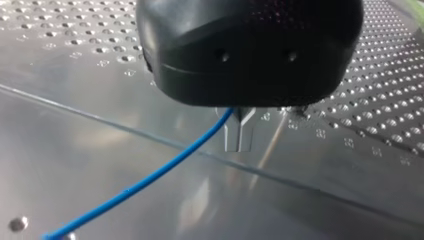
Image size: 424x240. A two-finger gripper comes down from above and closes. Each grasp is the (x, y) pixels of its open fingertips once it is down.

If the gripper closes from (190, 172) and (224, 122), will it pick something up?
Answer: Yes

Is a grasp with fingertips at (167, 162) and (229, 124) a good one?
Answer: Yes

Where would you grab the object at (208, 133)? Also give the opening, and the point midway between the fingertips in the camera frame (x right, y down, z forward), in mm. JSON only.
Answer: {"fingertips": [[151, 175], [224, 128]], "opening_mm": 58, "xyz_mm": [-13, 11, 166]}

